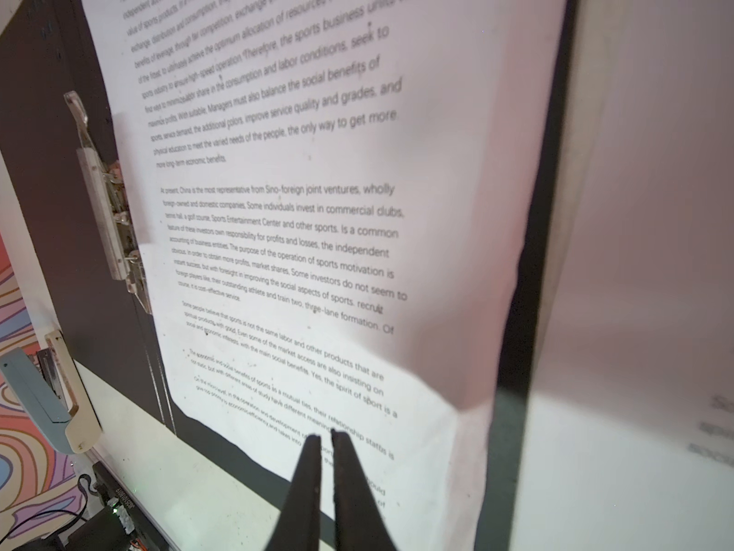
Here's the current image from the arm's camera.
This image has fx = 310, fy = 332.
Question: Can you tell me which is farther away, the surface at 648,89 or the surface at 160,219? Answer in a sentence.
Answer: It would be the surface at 160,219.

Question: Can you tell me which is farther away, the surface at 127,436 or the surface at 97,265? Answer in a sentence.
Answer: It would be the surface at 127,436.

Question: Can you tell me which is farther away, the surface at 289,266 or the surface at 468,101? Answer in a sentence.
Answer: It would be the surface at 289,266.

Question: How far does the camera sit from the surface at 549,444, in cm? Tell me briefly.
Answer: 10.3 centimetres.

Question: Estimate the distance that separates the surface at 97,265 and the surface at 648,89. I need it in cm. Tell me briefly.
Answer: approx 33.5 centimetres

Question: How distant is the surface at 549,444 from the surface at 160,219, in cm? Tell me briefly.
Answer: ~20.5 centimetres

